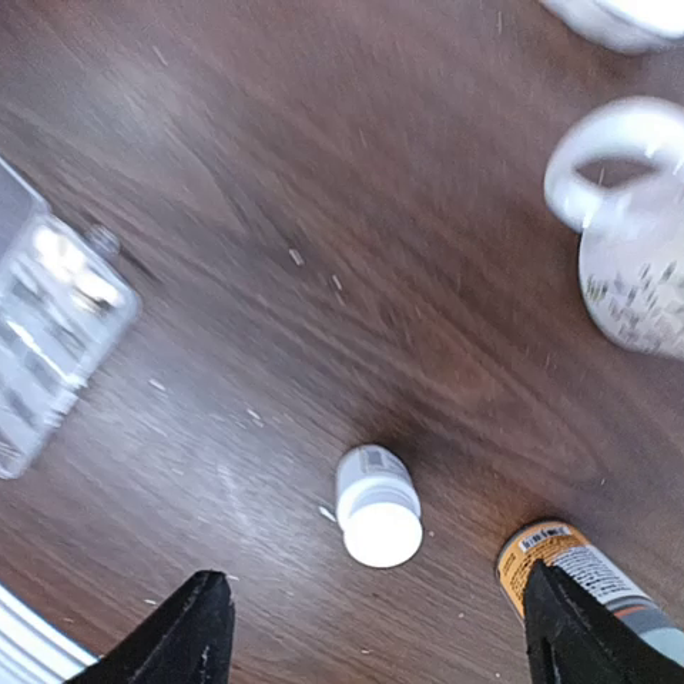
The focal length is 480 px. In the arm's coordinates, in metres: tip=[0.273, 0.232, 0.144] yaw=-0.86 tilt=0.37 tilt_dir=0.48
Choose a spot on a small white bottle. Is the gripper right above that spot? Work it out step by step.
Small white bottle: at (378, 509)
Where the gripper would land: (351, 440)
Offset right in the image ≈ 0.007 m
Offset up in the image ≈ -0.012 m
Image right, in the arm's axes = (cos(yaw), sin(yaw)) = (cos(-0.86), sin(-0.86)) = (0.652, -0.758)
Image up, in the arm's axes = (-sin(yaw), cos(yaw)) = (0.758, 0.652)
Move = offset right * image right + offset up * image up = 0.007 * (0.652, -0.758) + (-0.012) * (0.758, 0.652) = (-0.005, -0.013) m
Goal = tip + move = (0.273, 0.232) + (-0.005, -0.013) = (0.268, 0.219) m
Length of the move = sqrt((-0.005)^2 + (-0.013)^2) = 0.014 m
Lined up (within 0.02 m)? 0.014 < 0.02, so yes
